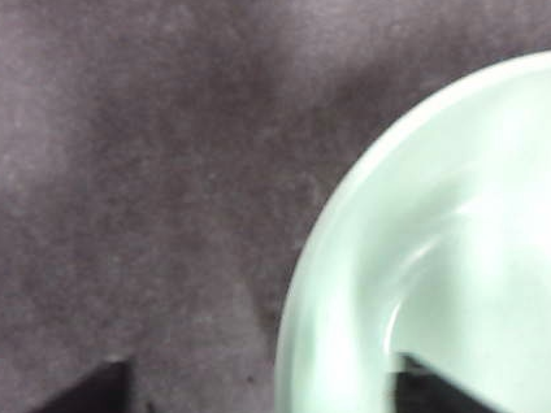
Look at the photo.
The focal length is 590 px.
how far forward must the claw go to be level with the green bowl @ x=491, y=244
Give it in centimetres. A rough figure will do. Around 5 centimetres forward.
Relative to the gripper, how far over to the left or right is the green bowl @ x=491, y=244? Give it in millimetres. 68 millimetres right, roughly.
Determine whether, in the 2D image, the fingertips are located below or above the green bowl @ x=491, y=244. In the 2D image, the fingertips are below the green bowl @ x=491, y=244.
